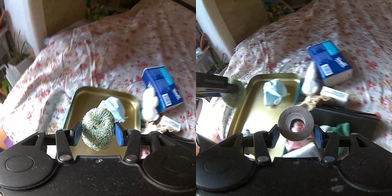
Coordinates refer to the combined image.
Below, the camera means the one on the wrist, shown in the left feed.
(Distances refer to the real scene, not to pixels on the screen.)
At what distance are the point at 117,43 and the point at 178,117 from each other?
0.387m

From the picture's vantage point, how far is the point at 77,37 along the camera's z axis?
397 millimetres

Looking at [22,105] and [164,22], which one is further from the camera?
[164,22]

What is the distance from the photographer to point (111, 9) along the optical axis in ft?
2.595

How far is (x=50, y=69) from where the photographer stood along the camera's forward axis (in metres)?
0.392

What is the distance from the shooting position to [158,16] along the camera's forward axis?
23.50 inches

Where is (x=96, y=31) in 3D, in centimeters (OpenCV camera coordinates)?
(-0.8, -30.0, 44.8)

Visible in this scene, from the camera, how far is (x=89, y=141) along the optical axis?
134mm

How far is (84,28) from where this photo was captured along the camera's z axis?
447mm

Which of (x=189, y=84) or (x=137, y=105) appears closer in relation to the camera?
(x=137, y=105)

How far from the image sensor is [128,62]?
450 millimetres

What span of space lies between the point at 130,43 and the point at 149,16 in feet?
1.268

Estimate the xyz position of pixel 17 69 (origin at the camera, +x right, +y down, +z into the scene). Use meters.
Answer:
(-0.425, -0.151, 0.470)

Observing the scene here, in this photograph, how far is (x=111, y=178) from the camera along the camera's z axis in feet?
0.149

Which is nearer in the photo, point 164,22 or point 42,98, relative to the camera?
point 42,98

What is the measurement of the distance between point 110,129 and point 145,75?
1.016 ft

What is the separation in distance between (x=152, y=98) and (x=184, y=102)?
0.189 meters
